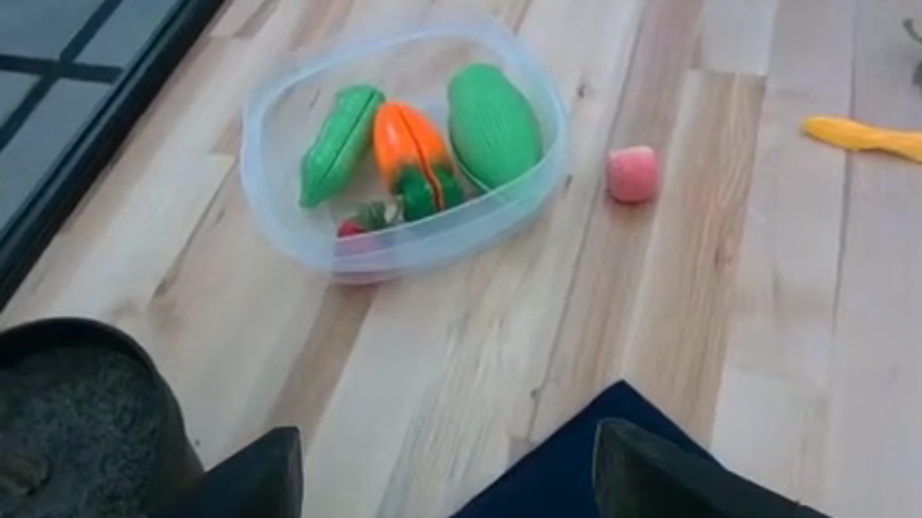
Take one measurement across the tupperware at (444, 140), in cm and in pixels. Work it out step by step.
True size ≈ 17.6 cm
Endpoints: (244, 191), (564, 111)
Size in pixels = √((564 - 244)² + (191 - 111)²) = 330 px
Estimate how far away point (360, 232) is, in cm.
36.4
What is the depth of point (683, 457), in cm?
9.0
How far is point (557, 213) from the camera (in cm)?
38.3
